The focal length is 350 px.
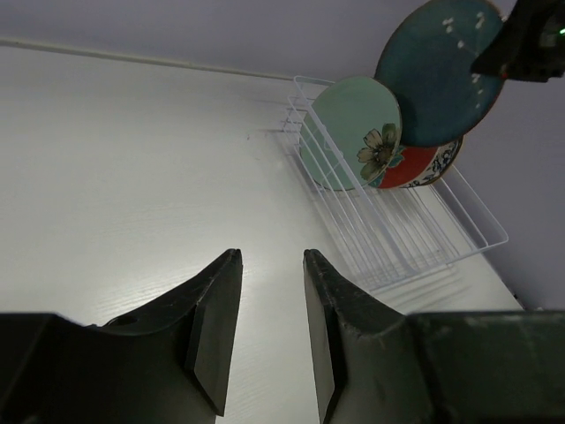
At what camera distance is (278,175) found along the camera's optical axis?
2.000 feet

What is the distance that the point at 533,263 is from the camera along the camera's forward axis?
0.740 m

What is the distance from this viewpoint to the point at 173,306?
0.085m

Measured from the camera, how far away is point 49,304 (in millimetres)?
337

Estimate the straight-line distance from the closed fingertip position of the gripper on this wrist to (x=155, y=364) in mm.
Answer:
97

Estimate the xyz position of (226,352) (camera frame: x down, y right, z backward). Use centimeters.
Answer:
(4.5, -1.9, -11.4)

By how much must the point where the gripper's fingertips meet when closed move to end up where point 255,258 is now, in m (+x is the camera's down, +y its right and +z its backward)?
(0.041, -0.035, -0.333)

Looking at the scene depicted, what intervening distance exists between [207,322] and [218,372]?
0.082 feet

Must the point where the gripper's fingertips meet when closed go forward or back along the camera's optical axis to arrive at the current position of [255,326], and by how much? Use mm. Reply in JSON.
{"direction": "forward", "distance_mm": 273}

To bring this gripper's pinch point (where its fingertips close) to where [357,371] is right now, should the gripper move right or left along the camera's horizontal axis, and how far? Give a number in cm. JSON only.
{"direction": "right", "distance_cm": 1.7}

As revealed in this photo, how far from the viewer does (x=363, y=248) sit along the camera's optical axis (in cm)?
60.0

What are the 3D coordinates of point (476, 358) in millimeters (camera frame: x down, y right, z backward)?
(13, 18, -31)

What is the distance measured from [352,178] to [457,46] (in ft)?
0.750

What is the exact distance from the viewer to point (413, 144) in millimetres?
558

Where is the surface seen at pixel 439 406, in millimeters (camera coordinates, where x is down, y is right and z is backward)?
(17, 14, -31)

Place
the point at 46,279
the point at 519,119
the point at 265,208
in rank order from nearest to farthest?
the point at 46,279, the point at 265,208, the point at 519,119

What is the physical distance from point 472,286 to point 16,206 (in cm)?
75.2

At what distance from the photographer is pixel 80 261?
1.226 ft

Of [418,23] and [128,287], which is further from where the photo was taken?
[418,23]

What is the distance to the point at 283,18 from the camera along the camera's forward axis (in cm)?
71.6

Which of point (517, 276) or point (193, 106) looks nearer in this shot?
point (193, 106)

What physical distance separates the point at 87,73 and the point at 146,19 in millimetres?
146

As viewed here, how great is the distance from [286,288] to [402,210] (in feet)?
1.213

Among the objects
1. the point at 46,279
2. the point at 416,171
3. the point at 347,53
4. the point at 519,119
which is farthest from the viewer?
the point at 347,53

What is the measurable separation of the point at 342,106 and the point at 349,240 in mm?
230

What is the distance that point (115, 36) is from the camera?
1.953ft
